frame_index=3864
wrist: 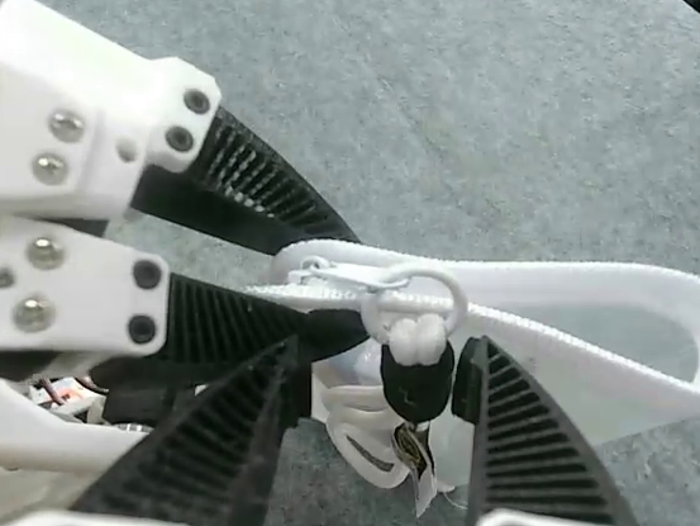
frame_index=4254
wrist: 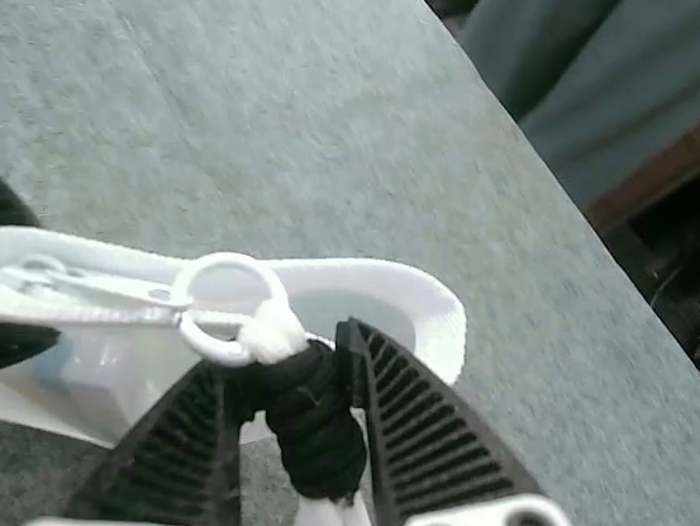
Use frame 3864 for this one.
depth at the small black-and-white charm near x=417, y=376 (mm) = 138
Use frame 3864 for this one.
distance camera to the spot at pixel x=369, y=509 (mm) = 305
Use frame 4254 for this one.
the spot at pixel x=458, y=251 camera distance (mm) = 432
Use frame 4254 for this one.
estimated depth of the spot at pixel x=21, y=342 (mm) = 138
